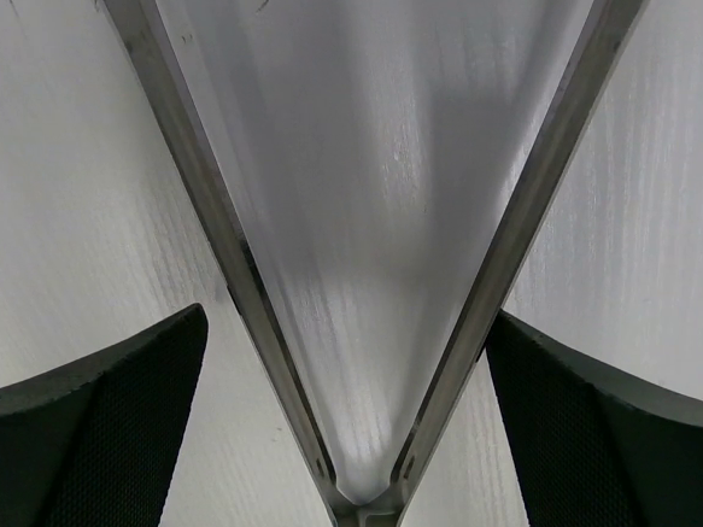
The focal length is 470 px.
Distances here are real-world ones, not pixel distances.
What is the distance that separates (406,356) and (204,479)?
10.2 centimetres

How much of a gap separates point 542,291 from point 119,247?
0.446 feet

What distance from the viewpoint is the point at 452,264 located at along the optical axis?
150mm

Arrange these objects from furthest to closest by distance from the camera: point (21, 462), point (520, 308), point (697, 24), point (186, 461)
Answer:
point (186, 461) → point (520, 308) → point (697, 24) → point (21, 462)

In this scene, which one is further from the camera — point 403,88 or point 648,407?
point 403,88

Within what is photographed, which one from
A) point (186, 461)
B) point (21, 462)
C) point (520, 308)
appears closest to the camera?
point (21, 462)

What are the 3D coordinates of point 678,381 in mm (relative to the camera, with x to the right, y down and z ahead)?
(118, 43, 169)

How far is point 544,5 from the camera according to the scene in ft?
0.38

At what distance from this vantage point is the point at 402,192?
0.14m

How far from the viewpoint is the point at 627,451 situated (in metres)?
0.07

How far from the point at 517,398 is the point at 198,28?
0.13 meters

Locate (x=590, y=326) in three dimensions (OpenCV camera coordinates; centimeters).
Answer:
(8.1, 2.1, 15.9)

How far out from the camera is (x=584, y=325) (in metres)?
0.16

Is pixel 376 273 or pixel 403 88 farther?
pixel 376 273

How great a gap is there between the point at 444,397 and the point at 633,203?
0.09m

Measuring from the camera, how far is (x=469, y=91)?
0.13 m

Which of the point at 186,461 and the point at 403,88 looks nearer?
the point at 403,88

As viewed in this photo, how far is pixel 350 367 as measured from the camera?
0.551 feet

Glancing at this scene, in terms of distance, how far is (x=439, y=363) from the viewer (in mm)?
166

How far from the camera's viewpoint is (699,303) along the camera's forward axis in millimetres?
154

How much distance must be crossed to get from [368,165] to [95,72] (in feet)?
0.26

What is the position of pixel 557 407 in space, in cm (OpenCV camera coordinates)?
(4.4, 3.0, 9.9)

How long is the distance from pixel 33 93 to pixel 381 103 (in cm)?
9.6
